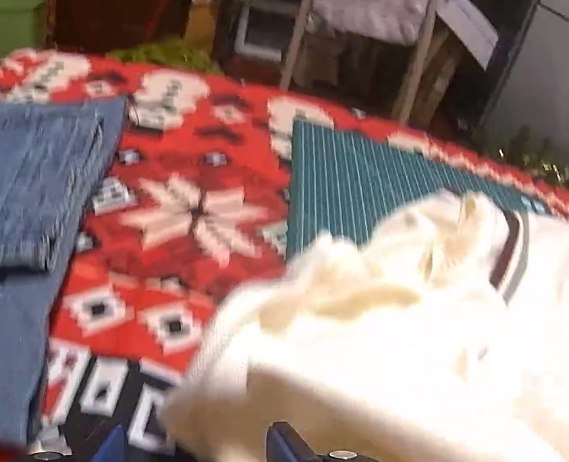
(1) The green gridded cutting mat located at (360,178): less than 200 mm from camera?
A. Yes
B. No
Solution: B.
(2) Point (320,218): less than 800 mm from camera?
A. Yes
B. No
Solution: A.
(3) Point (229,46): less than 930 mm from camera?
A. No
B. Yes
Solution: A.
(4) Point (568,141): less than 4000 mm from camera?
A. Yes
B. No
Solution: A.
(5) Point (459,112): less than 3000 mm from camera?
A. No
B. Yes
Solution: B.
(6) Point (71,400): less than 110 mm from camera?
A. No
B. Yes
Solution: A.
